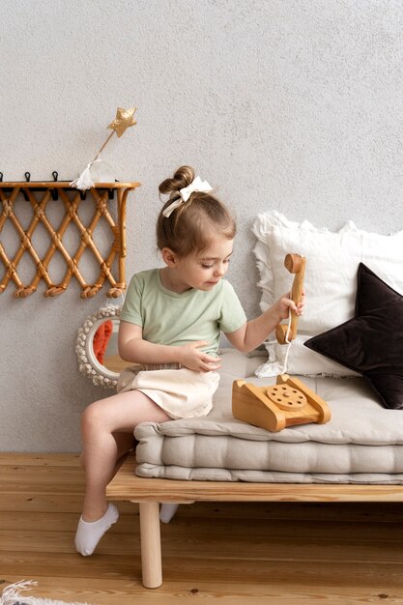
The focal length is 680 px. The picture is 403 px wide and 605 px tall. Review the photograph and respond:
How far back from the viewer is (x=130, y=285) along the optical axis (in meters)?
2.03

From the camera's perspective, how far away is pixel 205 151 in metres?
2.48

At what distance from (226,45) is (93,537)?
1706 mm

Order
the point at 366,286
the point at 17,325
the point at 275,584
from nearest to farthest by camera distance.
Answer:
the point at 275,584, the point at 366,286, the point at 17,325

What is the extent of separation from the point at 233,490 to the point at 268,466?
11 centimetres

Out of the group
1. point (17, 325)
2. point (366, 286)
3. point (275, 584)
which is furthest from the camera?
point (17, 325)

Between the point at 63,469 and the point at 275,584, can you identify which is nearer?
the point at 275,584

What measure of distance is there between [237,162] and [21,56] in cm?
89

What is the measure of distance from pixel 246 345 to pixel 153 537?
0.63 metres

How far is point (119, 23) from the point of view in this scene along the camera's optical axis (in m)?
2.44

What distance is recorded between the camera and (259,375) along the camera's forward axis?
227 cm

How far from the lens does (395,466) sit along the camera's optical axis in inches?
66.7

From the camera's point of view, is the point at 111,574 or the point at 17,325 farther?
the point at 17,325

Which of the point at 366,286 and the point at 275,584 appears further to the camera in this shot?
the point at 366,286

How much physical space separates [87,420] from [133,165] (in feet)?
3.53

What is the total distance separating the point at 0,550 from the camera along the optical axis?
1.97 meters

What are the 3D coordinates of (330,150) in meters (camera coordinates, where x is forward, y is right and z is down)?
(2.44, 0.46, -0.55)

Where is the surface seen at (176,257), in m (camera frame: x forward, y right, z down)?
(1.90, -0.07, -0.13)

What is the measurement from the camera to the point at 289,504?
228 centimetres

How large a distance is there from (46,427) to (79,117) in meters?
1.21

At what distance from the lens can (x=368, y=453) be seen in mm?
1701

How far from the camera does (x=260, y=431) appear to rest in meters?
1.73

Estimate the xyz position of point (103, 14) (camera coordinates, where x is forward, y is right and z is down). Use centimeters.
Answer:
(244, -35, -104)
